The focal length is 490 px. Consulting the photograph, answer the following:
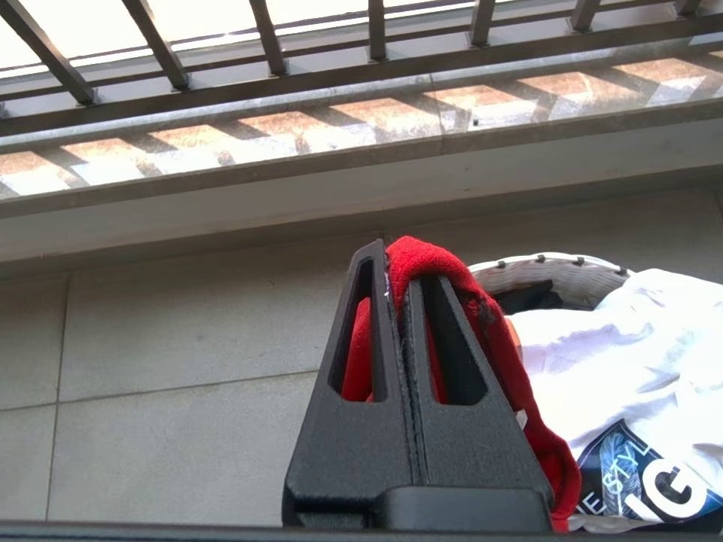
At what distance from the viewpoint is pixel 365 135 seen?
0.646 metres

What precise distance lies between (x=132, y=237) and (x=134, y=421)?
0.313 meters

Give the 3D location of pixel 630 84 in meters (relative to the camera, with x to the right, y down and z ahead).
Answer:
(0.348, -0.242, 0.646)

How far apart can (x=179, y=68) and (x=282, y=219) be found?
0.287m

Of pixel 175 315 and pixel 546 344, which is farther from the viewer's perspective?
pixel 175 315

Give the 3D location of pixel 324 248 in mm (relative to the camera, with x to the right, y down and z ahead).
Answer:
(-70, -41, 893)

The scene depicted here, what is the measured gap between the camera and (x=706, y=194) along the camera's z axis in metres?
0.877

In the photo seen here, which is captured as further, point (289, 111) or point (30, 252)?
point (30, 252)

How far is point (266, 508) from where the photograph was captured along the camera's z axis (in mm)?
752

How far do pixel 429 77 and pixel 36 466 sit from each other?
87.9cm

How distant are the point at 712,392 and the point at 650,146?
43.8 cm

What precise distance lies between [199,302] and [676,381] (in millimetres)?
721

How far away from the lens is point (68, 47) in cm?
59.1

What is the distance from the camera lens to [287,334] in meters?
0.846

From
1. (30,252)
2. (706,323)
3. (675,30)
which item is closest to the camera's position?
(706,323)

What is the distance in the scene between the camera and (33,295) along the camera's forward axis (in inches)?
35.17

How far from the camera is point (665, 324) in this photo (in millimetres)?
457

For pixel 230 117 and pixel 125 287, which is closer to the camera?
pixel 230 117

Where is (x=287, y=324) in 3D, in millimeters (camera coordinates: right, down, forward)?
(-133, 94, 852)

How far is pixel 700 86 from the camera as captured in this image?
64.0cm

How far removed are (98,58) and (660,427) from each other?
75.6cm

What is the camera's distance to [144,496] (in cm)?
77.0

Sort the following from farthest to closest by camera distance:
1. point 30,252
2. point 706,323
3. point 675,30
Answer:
point 30,252
point 675,30
point 706,323
